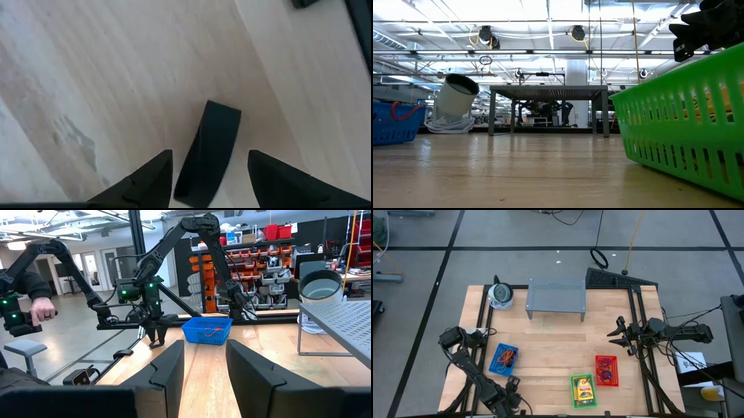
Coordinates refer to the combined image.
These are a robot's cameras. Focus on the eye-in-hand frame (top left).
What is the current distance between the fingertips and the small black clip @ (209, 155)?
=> Approximately 0.003 meters
